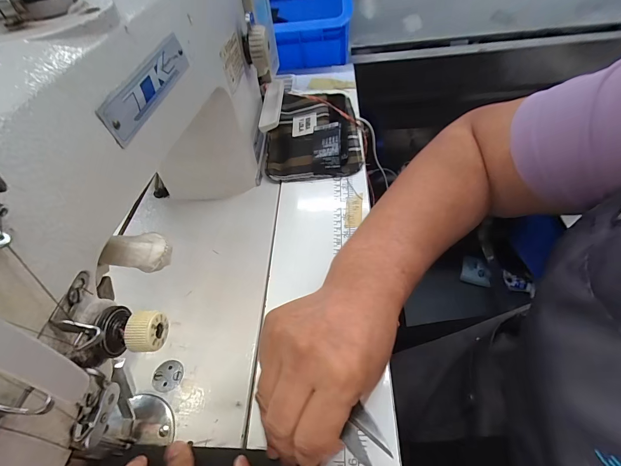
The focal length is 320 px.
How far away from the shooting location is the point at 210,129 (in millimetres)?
327

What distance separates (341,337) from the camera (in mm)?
191

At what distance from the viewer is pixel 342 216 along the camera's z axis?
0.359 meters

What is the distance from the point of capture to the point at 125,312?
6.40 inches

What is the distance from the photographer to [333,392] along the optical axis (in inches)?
6.79

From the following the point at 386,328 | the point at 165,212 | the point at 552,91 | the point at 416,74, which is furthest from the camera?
the point at 416,74

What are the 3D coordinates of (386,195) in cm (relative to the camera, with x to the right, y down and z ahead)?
(7.1, -3.5, 30.0)

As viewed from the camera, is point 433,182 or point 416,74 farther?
point 416,74

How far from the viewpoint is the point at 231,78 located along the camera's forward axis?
1.060 ft

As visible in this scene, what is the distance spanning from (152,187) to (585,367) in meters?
0.448

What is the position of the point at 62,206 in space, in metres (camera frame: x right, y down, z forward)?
(-0.104, -0.011, 0.134)

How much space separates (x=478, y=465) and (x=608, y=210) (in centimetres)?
24.6

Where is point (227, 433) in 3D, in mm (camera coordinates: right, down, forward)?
(-60, 145, 233)

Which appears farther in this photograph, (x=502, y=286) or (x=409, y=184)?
(x=502, y=286)

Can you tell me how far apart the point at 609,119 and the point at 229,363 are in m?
0.330

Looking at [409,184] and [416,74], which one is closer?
[409,184]

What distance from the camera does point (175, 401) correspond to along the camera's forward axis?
0.250 m

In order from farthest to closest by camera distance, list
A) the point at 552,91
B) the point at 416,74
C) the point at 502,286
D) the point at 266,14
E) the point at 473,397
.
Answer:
the point at 502,286, the point at 416,74, the point at 266,14, the point at 473,397, the point at 552,91

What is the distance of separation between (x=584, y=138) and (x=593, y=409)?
0.580 ft

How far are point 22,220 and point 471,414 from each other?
375 millimetres

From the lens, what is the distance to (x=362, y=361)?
18.3 cm

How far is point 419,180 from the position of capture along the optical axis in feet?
0.965
